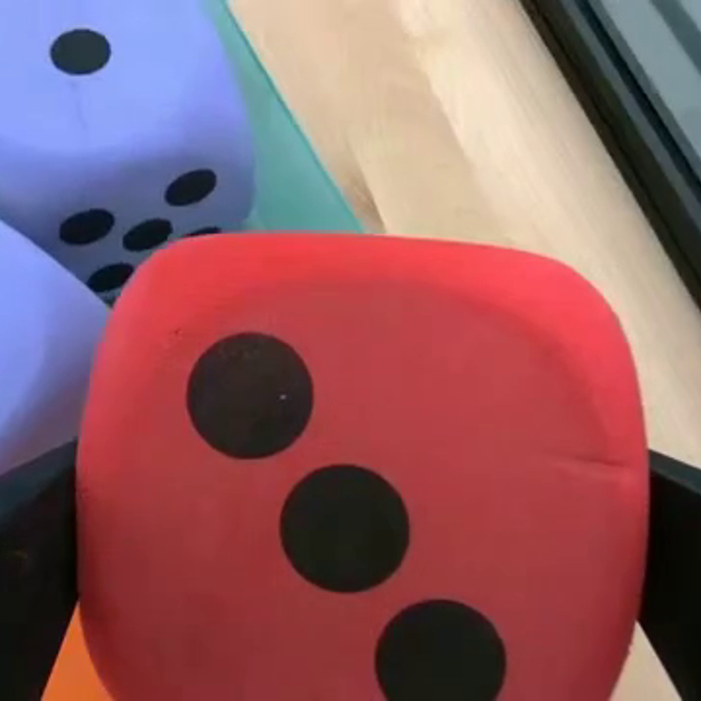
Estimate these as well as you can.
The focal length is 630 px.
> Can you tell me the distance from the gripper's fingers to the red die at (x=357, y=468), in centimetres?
Looks like 2.8 centimetres.
